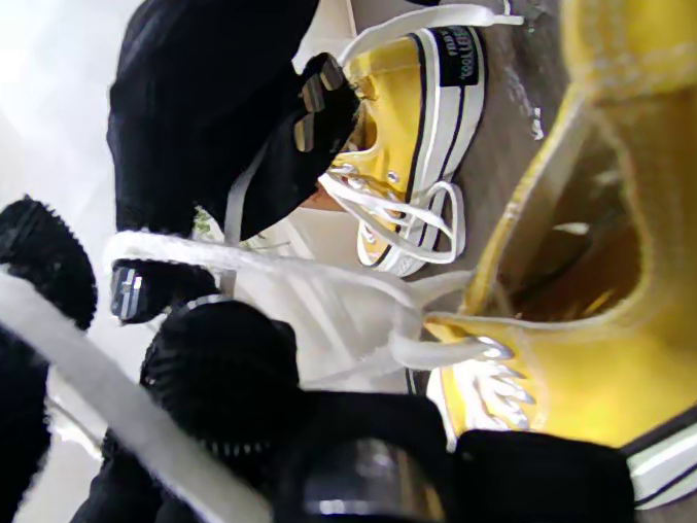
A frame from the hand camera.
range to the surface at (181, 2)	0.156 m.
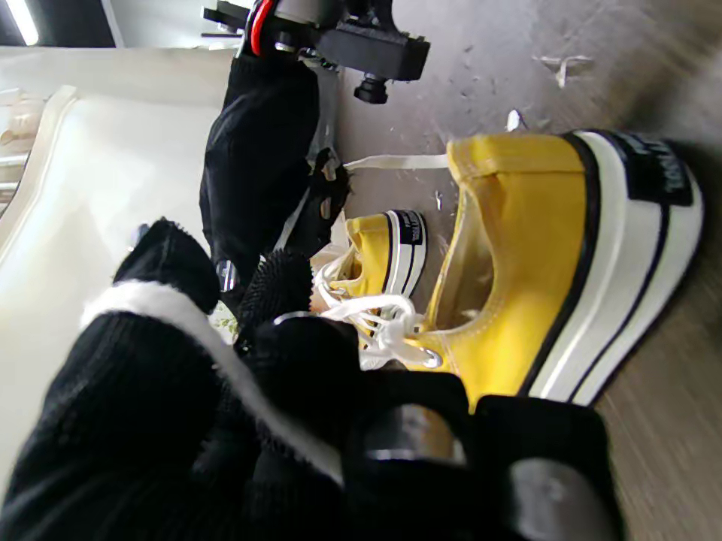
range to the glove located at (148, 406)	0.074 m.
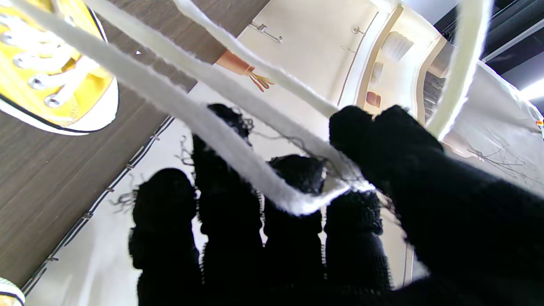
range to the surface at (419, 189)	0.064 m.
